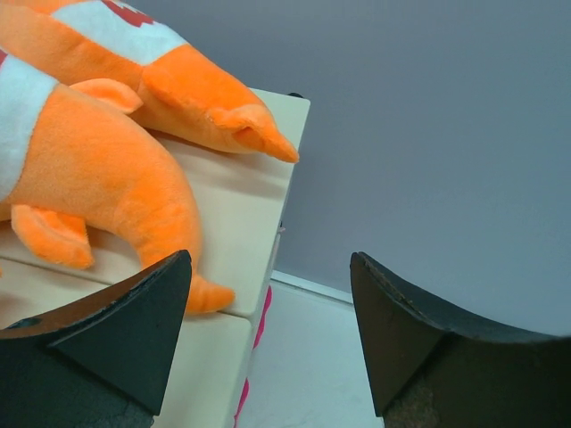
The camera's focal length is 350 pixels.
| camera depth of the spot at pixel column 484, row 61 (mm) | 344 |
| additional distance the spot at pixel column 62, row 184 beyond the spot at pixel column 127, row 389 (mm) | 78 |
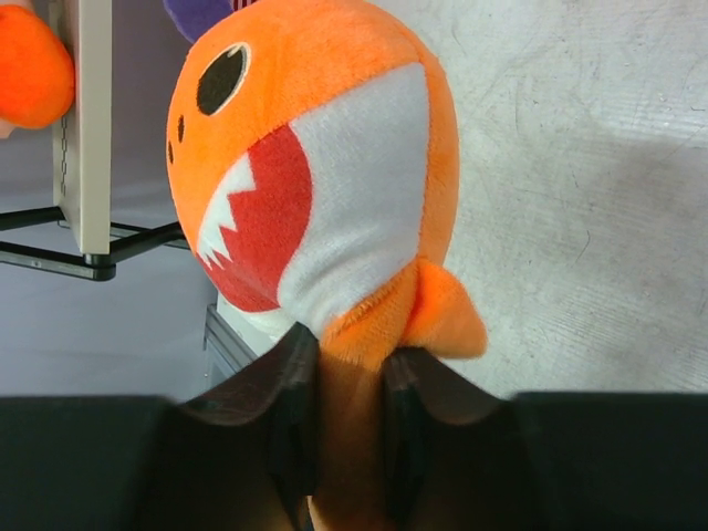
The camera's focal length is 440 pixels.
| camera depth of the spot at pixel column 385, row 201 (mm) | 109 |
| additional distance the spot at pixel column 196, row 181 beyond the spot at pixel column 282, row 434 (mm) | 39 |
